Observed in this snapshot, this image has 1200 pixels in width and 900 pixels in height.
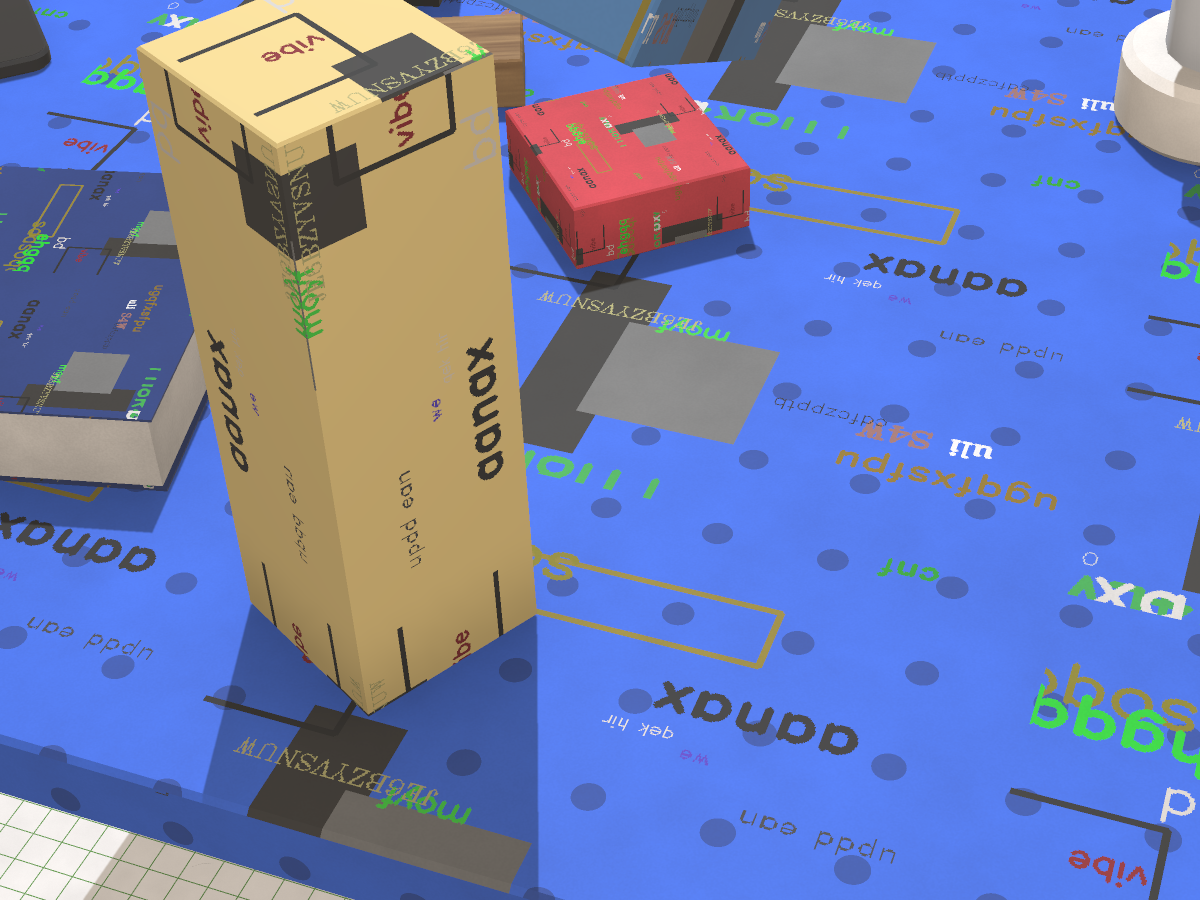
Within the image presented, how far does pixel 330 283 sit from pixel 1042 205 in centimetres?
39.7

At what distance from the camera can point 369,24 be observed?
538 millimetres

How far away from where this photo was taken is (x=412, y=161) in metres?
0.525

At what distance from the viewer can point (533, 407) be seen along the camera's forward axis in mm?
741

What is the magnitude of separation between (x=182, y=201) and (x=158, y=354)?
0.562ft

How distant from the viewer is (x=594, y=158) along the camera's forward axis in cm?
81.4

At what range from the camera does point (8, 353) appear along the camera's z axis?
0.723 m

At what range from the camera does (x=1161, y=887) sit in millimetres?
569

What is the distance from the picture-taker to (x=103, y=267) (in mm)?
762

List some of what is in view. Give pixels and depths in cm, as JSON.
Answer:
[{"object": "box", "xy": [353, 325], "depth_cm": 54.0}]

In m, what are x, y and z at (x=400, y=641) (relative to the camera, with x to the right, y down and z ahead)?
(-0.061, 0.059, 0.619)

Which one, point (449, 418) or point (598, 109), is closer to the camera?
point (449, 418)

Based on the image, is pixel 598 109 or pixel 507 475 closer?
pixel 507 475

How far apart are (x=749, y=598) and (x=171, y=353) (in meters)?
0.225

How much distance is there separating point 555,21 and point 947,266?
47.9 cm

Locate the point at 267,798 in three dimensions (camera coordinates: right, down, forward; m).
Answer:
(-0.099, 0.104, 0.604)

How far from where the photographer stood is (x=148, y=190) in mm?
801

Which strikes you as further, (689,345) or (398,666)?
(689,345)
